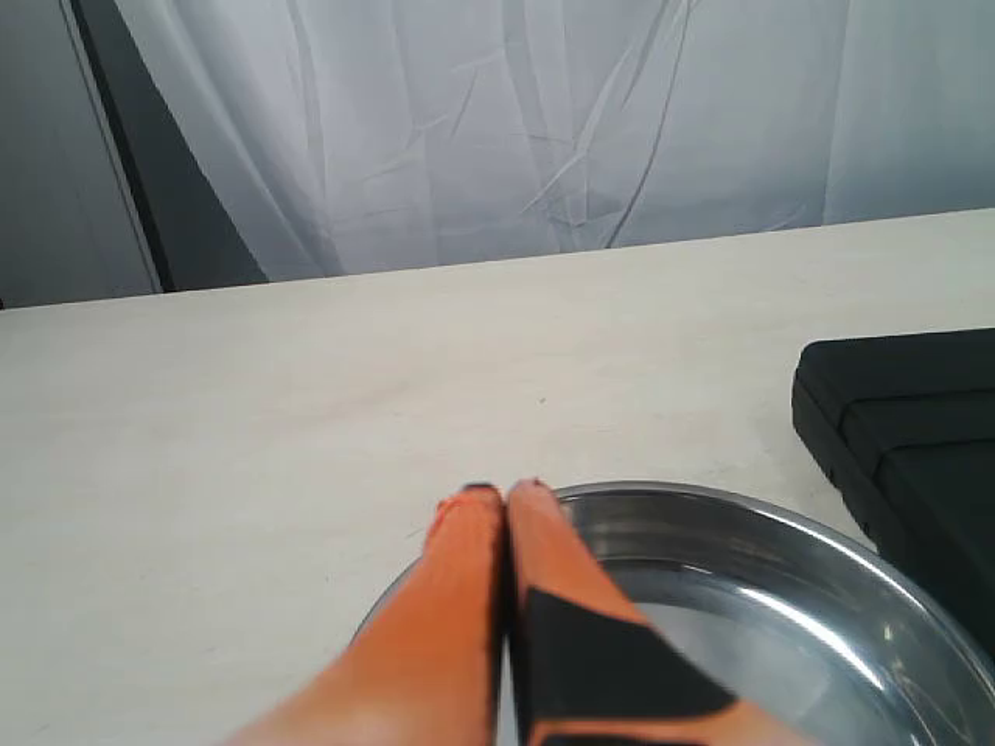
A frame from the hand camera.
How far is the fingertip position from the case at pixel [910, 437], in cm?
Approximately 22.6 centimetres.
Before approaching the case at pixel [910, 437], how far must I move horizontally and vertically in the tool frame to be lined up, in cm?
15.2 centimetres right, 6.3 centimetres down.
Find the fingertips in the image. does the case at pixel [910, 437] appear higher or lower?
Higher.
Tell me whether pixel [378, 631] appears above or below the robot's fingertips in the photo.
Below.
